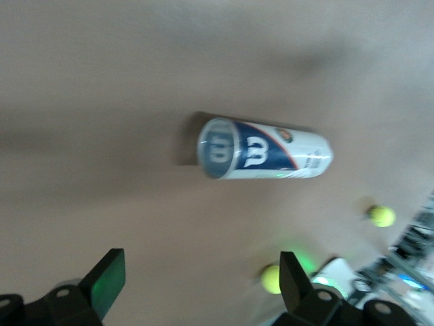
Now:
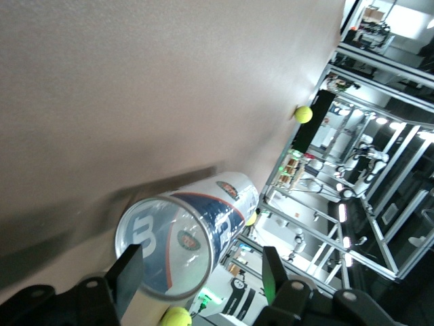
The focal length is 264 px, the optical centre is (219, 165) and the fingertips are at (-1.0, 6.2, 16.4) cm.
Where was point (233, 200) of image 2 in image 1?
[281, 140]
